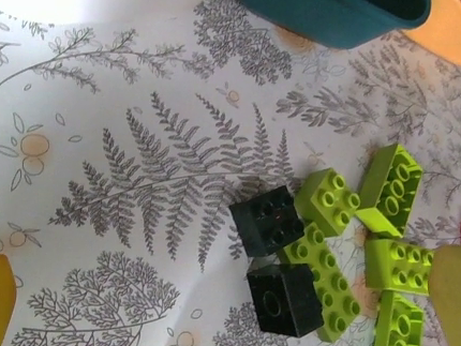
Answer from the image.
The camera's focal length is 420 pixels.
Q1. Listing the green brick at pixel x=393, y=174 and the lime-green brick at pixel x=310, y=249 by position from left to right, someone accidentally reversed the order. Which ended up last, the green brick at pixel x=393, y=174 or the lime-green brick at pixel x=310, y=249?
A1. the lime-green brick

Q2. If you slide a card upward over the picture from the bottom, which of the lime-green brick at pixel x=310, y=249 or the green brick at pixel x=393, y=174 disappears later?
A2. the green brick

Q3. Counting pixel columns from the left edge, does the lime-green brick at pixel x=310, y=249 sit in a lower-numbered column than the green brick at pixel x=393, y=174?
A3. yes

